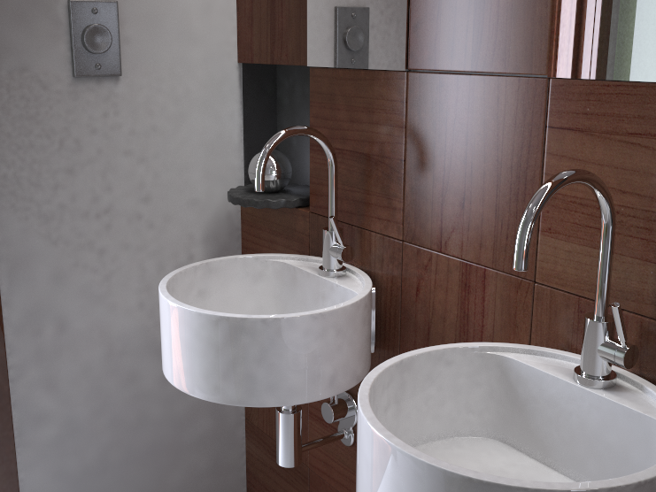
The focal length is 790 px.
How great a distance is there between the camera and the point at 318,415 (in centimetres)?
184

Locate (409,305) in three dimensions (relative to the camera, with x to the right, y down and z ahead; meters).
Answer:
(0.16, 0.11, 1.51)

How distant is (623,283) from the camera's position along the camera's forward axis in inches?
44.2

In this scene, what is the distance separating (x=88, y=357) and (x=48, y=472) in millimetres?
288

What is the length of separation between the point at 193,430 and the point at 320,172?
0.82 m

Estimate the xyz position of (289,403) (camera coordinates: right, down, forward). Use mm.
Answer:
(-69, 277, 1382)

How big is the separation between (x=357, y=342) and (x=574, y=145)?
1.75ft

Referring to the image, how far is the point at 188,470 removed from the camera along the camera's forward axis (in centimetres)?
209

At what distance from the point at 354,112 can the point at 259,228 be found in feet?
1.61

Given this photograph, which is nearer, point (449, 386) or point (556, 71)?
point (556, 71)

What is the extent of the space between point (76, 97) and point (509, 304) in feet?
3.38

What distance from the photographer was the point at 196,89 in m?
1.87

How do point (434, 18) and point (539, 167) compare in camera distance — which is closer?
point (539, 167)

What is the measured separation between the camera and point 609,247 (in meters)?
1.07

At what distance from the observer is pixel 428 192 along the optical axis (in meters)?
1.42

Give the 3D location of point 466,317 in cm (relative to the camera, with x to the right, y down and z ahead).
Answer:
(24, 12, 139)

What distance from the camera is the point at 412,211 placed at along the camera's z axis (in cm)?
147

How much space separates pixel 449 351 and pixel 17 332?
1025 mm

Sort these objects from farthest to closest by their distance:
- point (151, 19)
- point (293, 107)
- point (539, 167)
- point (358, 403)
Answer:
point (293, 107) > point (151, 19) > point (539, 167) > point (358, 403)

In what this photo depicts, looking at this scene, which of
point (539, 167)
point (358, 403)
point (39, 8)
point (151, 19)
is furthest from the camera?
point (151, 19)

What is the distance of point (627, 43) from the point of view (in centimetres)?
106

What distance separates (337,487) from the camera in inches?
71.4

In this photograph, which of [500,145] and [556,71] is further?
[500,145]
